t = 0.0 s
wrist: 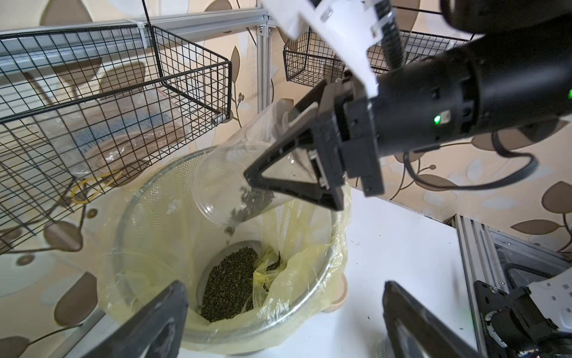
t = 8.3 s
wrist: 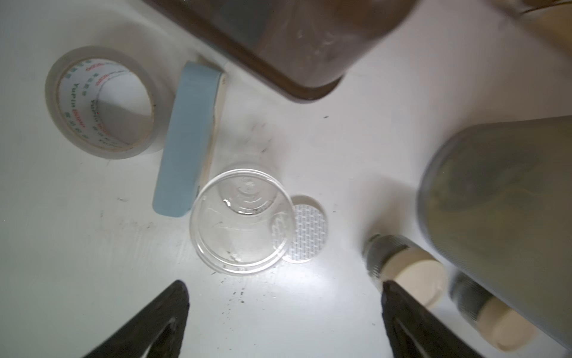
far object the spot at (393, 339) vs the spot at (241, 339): the spot at (241, 339)
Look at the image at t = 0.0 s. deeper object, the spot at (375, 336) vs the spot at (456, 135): the spot at (375, 336)
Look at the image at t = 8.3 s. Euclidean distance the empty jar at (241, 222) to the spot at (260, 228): 2.6 cm
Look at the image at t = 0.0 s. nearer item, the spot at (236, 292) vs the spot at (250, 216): the spot at (250, 216)
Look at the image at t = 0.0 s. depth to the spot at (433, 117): 13.8 cm
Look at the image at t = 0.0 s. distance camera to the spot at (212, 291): 42.3 cm
